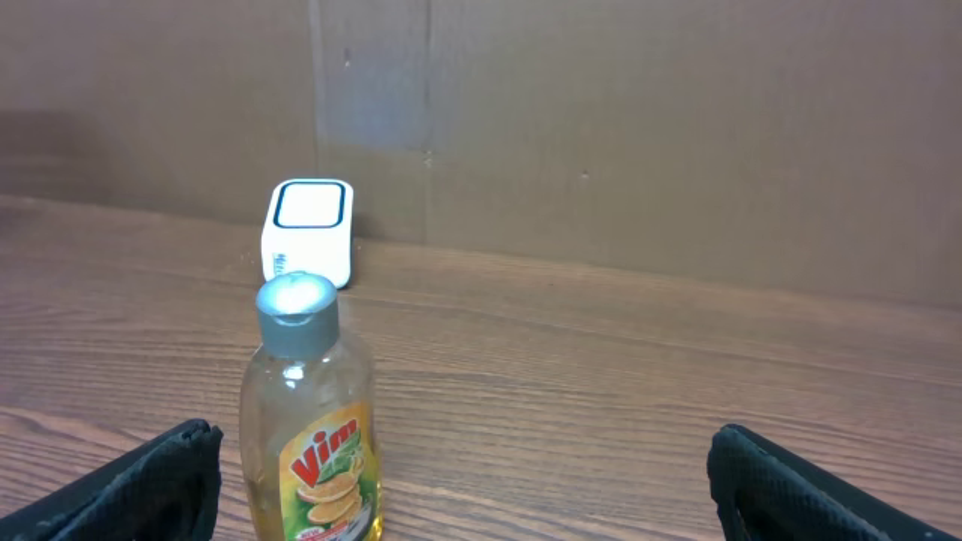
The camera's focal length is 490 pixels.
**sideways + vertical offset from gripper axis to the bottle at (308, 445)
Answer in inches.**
The gripper should go 2.8 inches left and 3.2 inches down.

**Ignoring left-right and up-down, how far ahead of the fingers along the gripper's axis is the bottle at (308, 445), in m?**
Still 0.083 metres.

